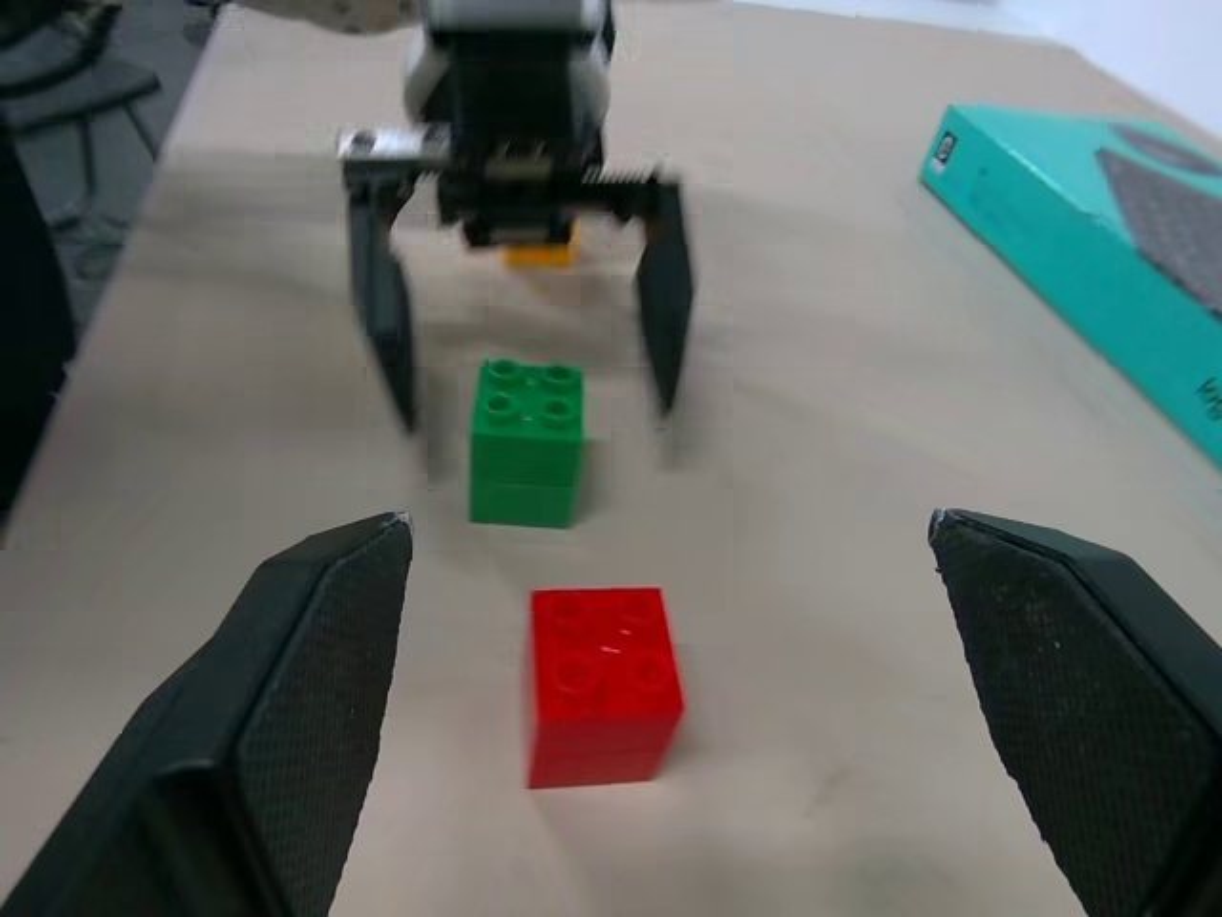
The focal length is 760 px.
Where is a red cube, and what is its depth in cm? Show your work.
Location: (604, 673)
Endpoints: (606, 589), (606, 782)
Apparent size = 782 − 589 = 193 px
Real size ≈ 4.3 cm
Distance = focal length × real size / apparent size = 760 × 4.3 / 193 = 16.9 cm
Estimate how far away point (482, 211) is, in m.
0.241
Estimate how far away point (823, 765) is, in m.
0.181
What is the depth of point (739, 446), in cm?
25.6
